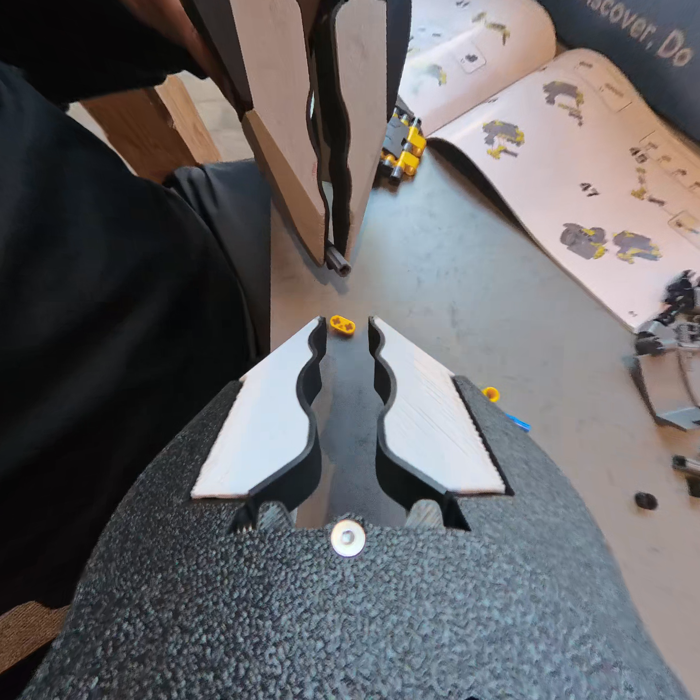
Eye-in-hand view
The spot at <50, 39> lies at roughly 207 mm from the camera.
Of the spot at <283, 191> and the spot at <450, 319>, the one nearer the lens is the spot at <283, 191>.
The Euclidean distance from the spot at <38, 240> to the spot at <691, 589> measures 341 mm.
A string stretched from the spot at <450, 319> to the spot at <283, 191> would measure 111 mm.
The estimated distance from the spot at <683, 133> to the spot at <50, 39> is 444 mm.
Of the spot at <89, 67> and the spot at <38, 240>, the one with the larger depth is the spot at <89, 67>.
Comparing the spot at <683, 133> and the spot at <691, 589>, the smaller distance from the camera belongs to the spot at <691, 589>.
